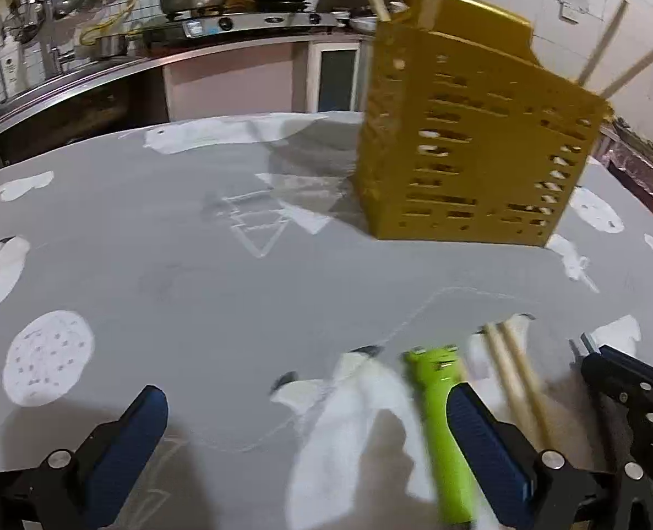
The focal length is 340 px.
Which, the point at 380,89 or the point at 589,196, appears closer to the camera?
the point at 380,89

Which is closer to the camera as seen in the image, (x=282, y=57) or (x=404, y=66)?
(x=404, y=66)

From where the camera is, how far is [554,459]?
61 mm

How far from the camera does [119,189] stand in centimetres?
22.8

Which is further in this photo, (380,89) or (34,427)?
(380,89)

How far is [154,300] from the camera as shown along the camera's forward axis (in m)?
0.161

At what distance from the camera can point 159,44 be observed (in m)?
0.906

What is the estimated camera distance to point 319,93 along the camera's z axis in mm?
1304

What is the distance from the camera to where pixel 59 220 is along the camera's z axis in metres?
0.199

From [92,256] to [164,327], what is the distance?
82 mm

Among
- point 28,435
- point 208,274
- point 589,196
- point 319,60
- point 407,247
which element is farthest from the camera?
point 319,60

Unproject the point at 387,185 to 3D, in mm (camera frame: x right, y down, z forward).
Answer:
(35, -46, 192)

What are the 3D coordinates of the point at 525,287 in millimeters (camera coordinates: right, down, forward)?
(131, 12, 197)

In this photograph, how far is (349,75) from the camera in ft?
4.477

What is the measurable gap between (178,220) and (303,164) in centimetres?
11.2

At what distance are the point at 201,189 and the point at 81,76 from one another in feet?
3.059

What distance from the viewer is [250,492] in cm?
10.3

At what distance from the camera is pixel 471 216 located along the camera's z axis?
0.691ft

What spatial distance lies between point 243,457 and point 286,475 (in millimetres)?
18

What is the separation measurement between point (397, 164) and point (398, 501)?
164 mm

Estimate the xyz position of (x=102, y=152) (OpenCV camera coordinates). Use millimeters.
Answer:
(-218, -117, 271)

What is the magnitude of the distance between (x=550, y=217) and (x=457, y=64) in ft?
0.469

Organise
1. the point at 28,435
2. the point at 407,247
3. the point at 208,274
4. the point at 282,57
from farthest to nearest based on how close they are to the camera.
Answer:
the point at 282,57, the point at 407,247, the point at 208,274, the point at 28,435
